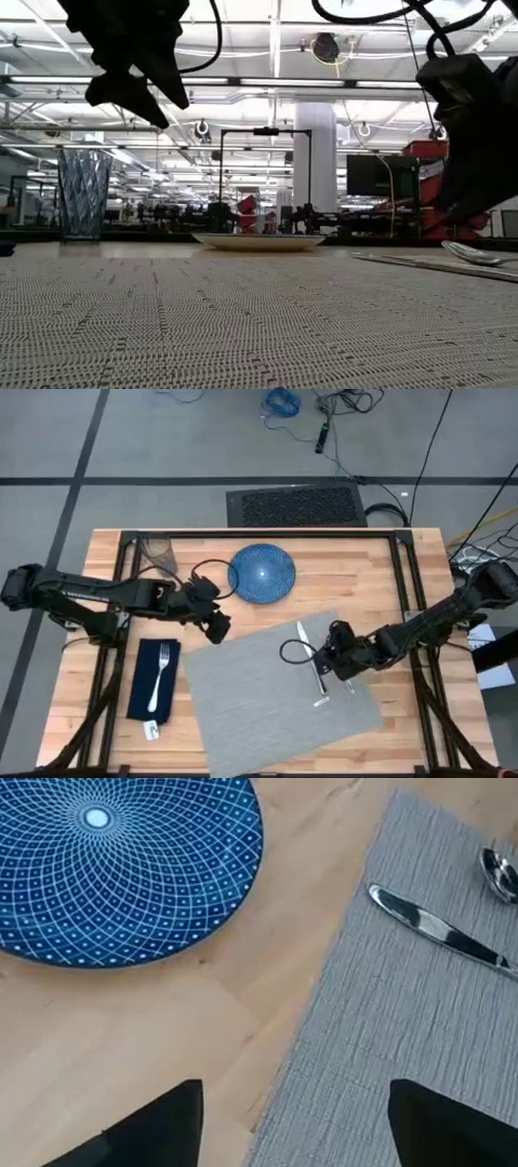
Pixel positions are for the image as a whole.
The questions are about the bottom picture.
How far forward until the jaws are level with the silver knife near (486, 954)? Use millimetres. Number only.
Answer:
248
is the silver knife near (486, 954) left of the jaws
Answer:
No
